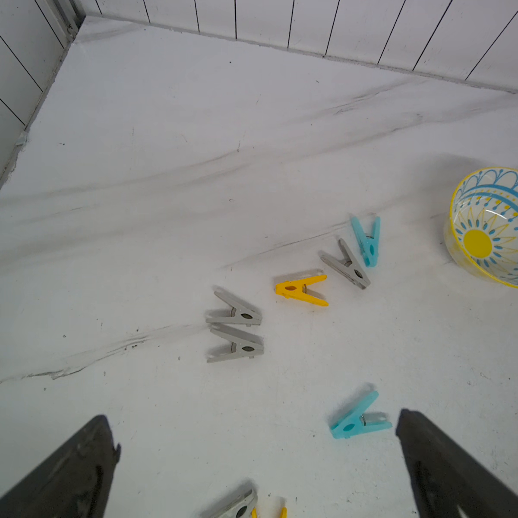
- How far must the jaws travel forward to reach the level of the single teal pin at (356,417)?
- About 11.4 cm.
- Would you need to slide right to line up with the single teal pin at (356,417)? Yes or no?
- yes
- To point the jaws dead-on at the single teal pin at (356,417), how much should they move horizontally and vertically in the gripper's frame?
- 9.9 cm to the right, 15.2 cm down.
